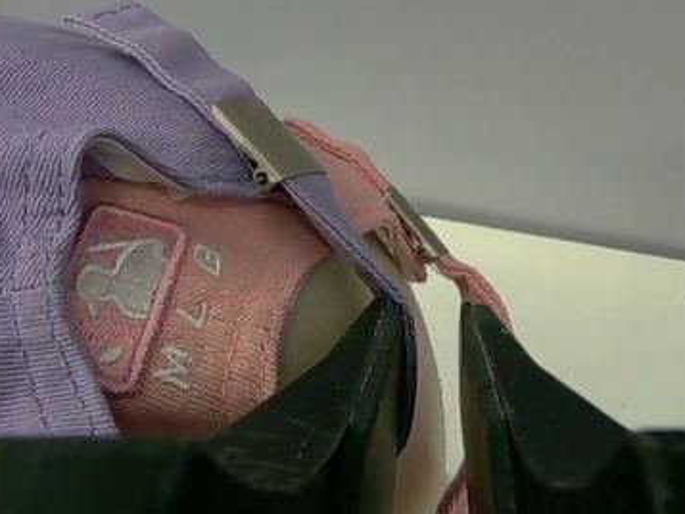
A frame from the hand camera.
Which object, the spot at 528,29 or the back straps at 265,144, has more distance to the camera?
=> The spot at 528,29 lies farther out.
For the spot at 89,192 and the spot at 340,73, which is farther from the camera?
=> The spot at 340,73 is the farther one.
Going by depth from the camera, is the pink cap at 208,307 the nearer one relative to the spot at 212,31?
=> yep
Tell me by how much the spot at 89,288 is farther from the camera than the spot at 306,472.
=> The spot at 89,288 is farther by 0.053 m.
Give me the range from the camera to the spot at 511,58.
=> Somewhere near 0.425 m.
